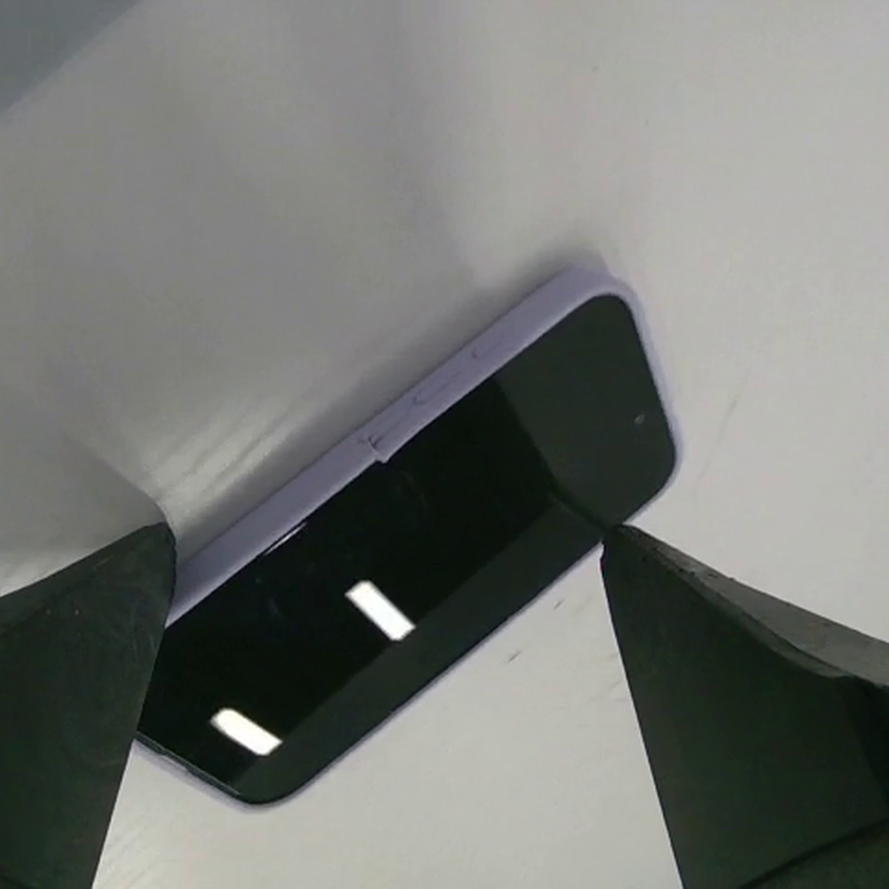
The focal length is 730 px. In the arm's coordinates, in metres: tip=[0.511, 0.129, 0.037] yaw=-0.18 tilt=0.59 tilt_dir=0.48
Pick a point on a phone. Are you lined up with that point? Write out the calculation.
Phone: at (425, 556)
Where the gripper would land: (355, 505)
Gap right in the picture ≈ 0.017 m
Gap up in the picture ≈ -0.019 m
Picture right, in the arm's axes = (cos(yaw), sin(yaw)) = (cos(-0.18), sin(-0.18)) = (0.984, -0.179)
Picture up, in the arm's axes = (-sin(yaw), cos(yaw)) = (0.179, 0.984)
Move = gap right × picture right + gap up × picture up = 0.017 × (0.984, -0.179) + (-0.019) × (0.179, 0.984) = (0.013, -0.022) m
New position = tip + move = (0.511, 0.129) + (0.013, -0.022) = (0.524, 0.107) m
Distance to move = √(0.013² + (-0.022)²) = 0.026 m
Lined up (within 0.02 m)? 0.026 ≥ 0.02, so no
